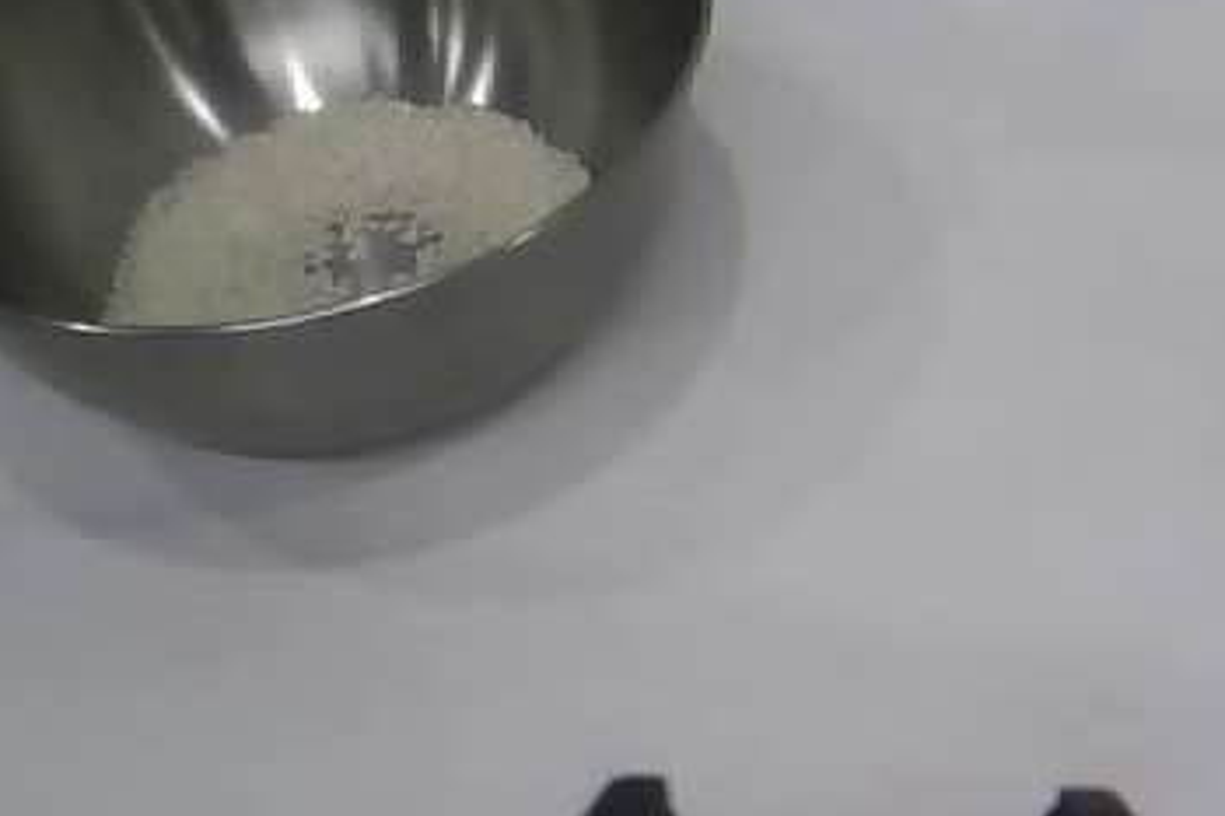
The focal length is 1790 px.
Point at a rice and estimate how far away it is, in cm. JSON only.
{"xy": [355, 201], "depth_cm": 49.1}
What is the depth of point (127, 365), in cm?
37.3
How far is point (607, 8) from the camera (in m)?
0.49
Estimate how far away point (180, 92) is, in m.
0.49
